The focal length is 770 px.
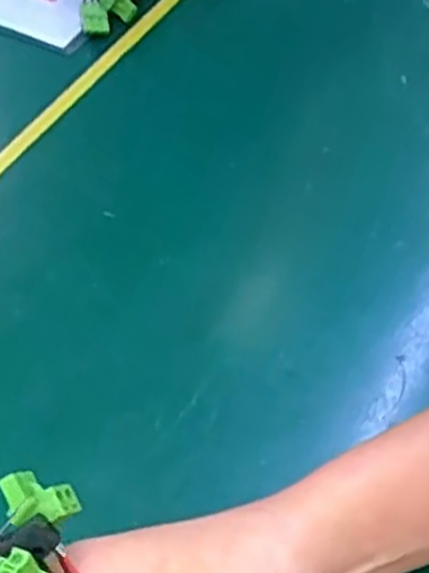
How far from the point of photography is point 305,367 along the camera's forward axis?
0.36 meters

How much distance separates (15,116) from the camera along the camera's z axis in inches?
19.57

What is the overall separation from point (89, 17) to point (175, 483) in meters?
0.32

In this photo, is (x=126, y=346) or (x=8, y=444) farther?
(x=126, y=346)

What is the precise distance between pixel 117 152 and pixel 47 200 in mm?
57

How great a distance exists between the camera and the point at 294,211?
0.43 m

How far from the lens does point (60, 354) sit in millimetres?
373

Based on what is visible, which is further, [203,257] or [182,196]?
[182,196]

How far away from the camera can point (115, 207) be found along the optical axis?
1.426 ft

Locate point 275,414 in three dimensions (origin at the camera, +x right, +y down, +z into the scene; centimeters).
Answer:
(2.8, 5.9, 34.8)

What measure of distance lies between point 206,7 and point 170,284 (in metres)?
0.26

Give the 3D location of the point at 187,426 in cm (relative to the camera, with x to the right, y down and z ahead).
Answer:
(-1.2, 6.4, 34.7)

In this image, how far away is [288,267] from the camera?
393 mm

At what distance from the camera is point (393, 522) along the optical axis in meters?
0.24

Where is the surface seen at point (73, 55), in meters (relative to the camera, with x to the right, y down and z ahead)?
(-0.086, -0.141, 0.516)

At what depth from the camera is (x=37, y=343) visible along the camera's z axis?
1.235ft

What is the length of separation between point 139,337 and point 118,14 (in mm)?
241

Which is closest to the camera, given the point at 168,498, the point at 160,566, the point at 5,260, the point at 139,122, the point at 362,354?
the point at 160,566

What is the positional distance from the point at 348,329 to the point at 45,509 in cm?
20.6

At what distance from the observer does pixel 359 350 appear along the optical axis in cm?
36.9

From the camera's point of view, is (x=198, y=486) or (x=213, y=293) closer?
(x=198, y=486)

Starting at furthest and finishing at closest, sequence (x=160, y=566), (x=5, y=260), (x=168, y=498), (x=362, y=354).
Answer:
(x=5, y=260) → (x=362, y=354) → (x=168, y=498) → (x=160, y=566)

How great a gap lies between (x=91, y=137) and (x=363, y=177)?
0.520 ft
